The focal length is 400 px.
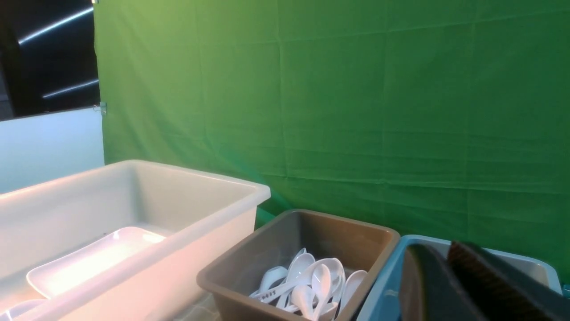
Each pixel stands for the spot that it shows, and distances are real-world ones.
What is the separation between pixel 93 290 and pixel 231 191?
36.9cm

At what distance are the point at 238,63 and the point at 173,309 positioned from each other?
0.455 meters

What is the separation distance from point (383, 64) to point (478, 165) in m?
0.223

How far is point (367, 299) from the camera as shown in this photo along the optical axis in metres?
0.526

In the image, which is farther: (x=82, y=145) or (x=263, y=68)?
(x=82, y=145)

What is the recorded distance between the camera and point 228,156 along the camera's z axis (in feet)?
2.782

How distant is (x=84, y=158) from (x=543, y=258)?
1.572 meters

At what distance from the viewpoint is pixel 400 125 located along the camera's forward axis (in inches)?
26.88

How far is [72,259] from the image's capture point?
0.729m

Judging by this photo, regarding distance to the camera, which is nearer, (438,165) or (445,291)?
(445,291)

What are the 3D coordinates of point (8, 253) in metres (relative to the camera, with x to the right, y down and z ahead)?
(-0.504, 0.152, 0.715)

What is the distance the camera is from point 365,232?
0.720 m

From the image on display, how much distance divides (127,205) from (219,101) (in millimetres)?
325

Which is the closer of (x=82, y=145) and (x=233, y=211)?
(x=233, y=211)

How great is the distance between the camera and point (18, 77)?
4.685ft

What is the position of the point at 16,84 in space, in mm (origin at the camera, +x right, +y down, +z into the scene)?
(-977, -292, 1428)

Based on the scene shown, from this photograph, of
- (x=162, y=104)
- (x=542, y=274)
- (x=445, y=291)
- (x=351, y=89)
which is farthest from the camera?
(x=162, y=104)

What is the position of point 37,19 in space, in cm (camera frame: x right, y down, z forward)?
(-89.7, -52.0, 141.7)

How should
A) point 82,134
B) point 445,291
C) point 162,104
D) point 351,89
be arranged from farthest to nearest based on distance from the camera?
point 82,134 → point 162,104 → point 351,89 → point 445,291

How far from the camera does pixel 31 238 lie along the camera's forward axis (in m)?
0.748

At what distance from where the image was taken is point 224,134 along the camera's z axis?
839 millimetres

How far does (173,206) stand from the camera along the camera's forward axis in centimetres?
87.9

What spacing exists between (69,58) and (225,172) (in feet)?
3.428
